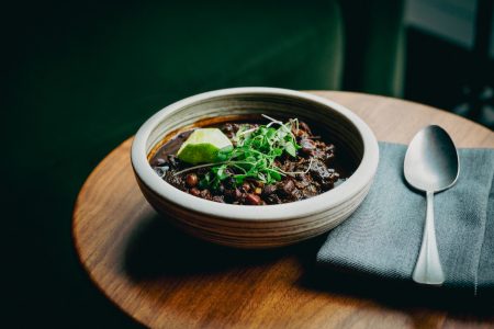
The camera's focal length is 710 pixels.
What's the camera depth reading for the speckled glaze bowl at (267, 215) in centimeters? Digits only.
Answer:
49.0
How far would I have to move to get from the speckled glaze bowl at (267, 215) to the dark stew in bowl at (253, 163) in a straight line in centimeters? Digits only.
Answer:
6.9
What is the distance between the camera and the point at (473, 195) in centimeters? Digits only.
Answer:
56.3
